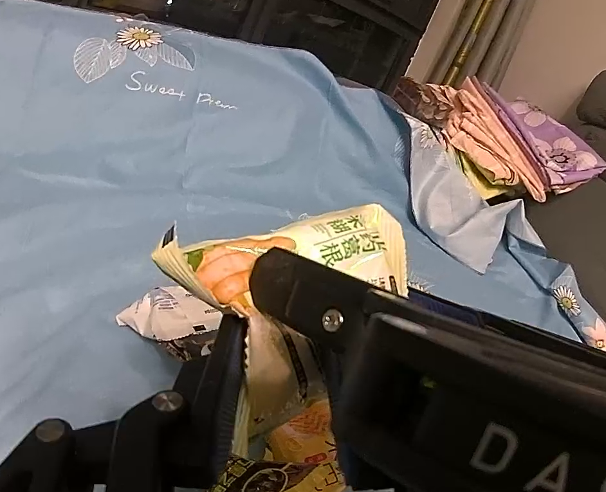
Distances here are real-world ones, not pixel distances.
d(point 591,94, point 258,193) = 1105 millimetres
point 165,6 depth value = 1028 millimetres
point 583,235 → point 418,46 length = 1052 millimetres
